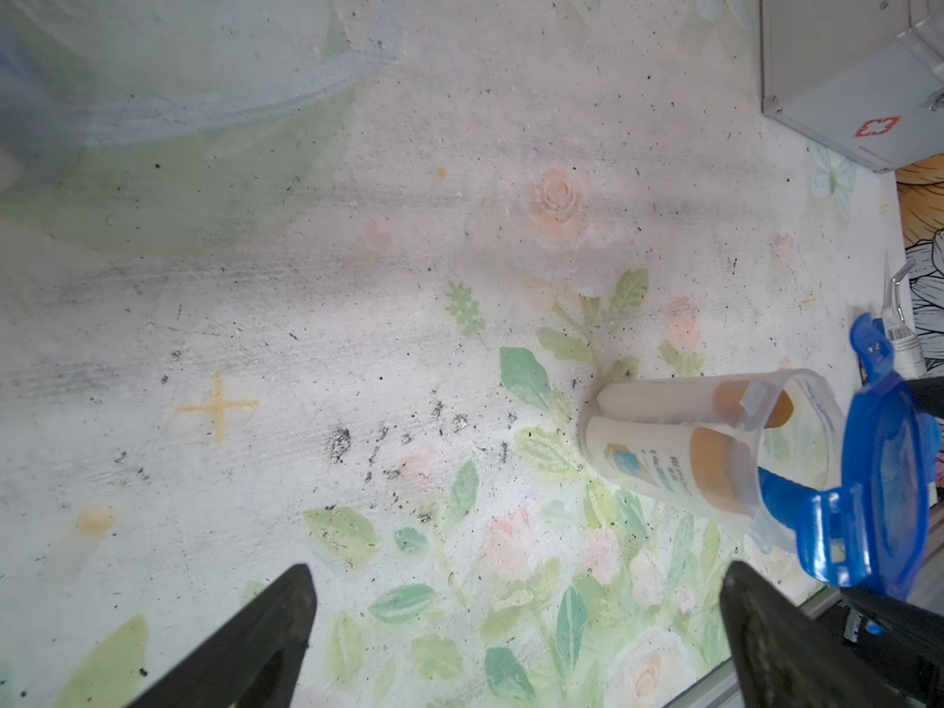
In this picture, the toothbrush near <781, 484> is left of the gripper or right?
Right.
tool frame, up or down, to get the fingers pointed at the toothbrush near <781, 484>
Shift down.
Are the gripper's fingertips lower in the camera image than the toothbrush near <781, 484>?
Yes.
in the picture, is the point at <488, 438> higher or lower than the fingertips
The point at <488, 438> is higher in the picture.
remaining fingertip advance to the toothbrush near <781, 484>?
9.5 centimeters in the pointing direction.
